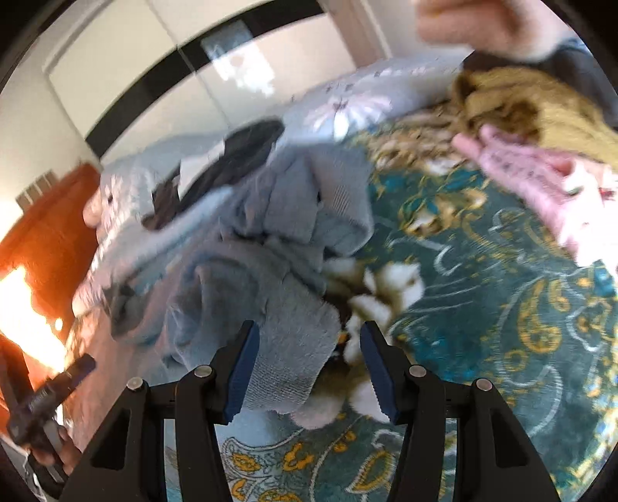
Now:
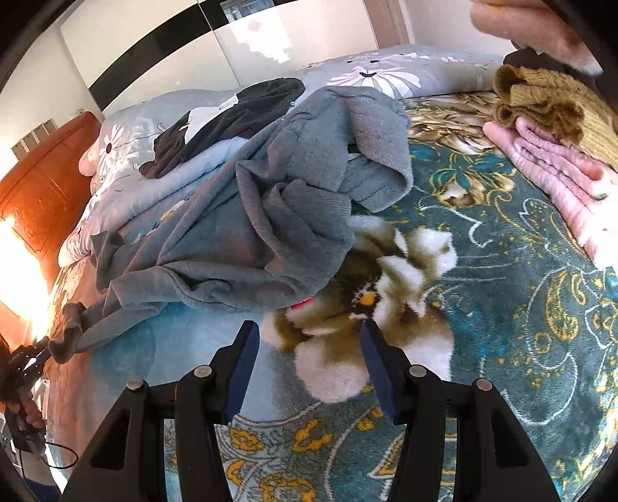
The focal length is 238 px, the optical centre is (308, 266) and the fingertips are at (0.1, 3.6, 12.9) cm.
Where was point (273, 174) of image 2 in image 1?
[251, 230]
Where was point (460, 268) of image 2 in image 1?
[426, 299]
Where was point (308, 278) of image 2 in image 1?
[286, 322]
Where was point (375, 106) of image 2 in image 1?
[332, 159]
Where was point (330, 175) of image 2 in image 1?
[301, 227]
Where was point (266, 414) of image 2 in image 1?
[261, 440]
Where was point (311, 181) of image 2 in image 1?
[285, 234]
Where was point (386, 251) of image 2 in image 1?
[357, 291]
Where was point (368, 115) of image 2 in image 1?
[327, 169]
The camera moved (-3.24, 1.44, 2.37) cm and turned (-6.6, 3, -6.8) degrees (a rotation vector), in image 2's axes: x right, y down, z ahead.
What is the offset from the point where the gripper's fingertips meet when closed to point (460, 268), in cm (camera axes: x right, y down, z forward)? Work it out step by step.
In image 1: (426, 299)
Lens distortion: too large to triangulate
Depth ≈ 14.9 cm
Right of the camera ≈ 11.2 cm
Down from the camera ≈ 0.2 cm
Offset = (right, down, depth) − fingertips = (11.2, 0.2, 14.9) − (0.1, 3.6, 12.9) = (11.1, -3.4, 2.0) cm
If I closed now, would that point be between the fingertips? no
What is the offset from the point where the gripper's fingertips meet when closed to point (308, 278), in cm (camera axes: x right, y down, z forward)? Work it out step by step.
In image 1: (286, 322)
Lens distortion: small
Corrected for the turn = (286, 322) rotated by (6.6, -3, 6.8) degrees = (269, 290)
Disparity in x = 269 − 308 = -39 px
Pixels from centre = 269 − 308 = -39 px
Depth = (focal length × move right − pixels from centre × move ahead) ÷ disparity = (238 × (-3.24) − (-39) × 2.37) ÷ (-39) = (-771.12 − (-92.43)) ÷ (-39) = -678.69 ÷ (-39) = 17.4 cm
Right of the camera = (x − centre x) × depth ÷ focal length = (308 − 308) × 17.4 ÷ 238 = 0.0 cm
Down from the camera = (y − centre y) × depth ÷ focal length = (278 − 266) × 17.4 ÷ 238 = 0.9 cm
Offset = (right, down, depth) − fingertips = (0.0, 0.9, 17.4) − (0.1, 3.6, 12.9) = (-0.1, -2.7, 4.5) cm
If I closed now, would that point be between the fingertips? no
